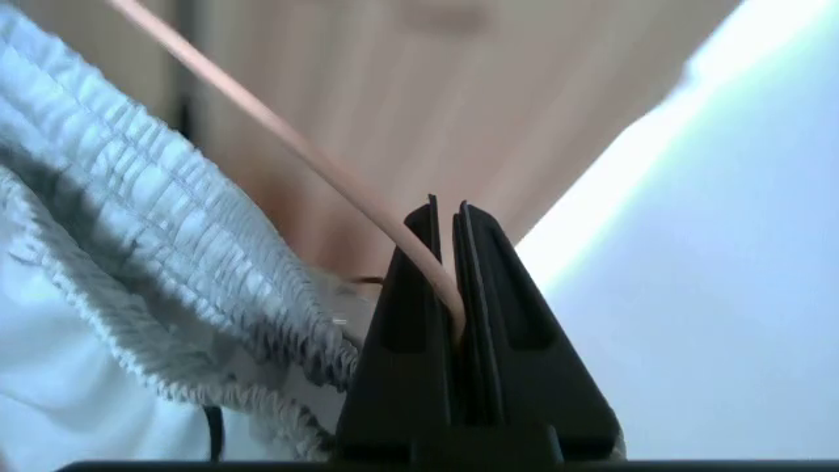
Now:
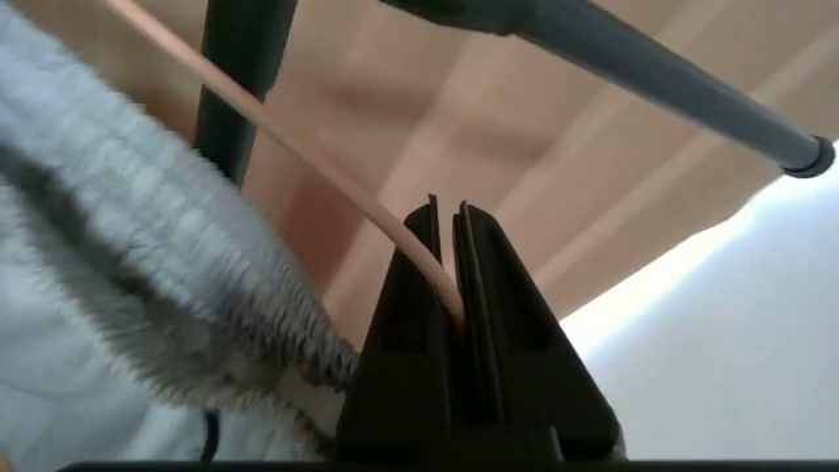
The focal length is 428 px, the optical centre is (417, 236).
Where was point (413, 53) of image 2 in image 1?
out of view
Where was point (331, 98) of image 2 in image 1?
out of view
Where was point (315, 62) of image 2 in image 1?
out of view
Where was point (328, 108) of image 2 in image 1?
out of view
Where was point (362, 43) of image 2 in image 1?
out of view
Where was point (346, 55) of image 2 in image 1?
out of view
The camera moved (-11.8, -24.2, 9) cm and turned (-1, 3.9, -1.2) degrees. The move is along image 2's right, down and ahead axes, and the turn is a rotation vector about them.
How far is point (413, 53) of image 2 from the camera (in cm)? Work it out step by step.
Match in image 1: out of view, so can't triangulate
Estimated depth: about 39.1 cm
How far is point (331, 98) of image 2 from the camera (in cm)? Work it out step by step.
Match in image 1: out of view, so can't triangulate
Estimated depth: about 41.1 cm
